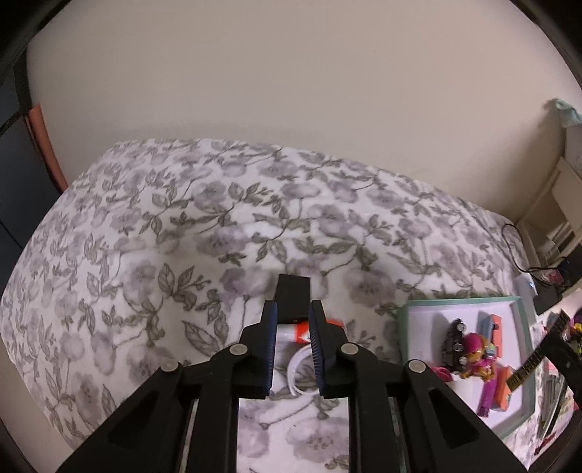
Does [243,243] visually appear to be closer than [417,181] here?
Yes

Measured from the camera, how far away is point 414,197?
392 mm

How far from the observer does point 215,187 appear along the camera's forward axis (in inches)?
14.70

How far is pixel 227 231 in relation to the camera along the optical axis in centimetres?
30.6

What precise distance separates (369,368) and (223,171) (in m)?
0.416

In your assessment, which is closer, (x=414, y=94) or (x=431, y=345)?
(x=431, y=345)

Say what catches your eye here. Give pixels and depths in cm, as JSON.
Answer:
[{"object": "floral bedspread", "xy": [218, 225], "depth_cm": 32.1}, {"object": "small black block", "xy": [293, 297], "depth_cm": 23.7}]

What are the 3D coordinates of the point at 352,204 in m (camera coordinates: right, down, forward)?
(0.104, -0.077, 0.362)

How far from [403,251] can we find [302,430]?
0.916ft

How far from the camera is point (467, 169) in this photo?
38.7 centimetres

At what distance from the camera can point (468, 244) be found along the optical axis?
1.091ft

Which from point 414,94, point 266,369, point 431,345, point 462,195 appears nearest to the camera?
point 266,369

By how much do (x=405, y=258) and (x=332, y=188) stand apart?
176 mm

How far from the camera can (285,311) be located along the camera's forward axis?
0.224 meters

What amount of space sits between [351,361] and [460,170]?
0.557 metres

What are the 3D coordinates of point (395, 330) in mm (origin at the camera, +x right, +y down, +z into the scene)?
(130, 100, 243)

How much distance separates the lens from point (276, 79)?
0.367 m

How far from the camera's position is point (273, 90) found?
1.268 feet
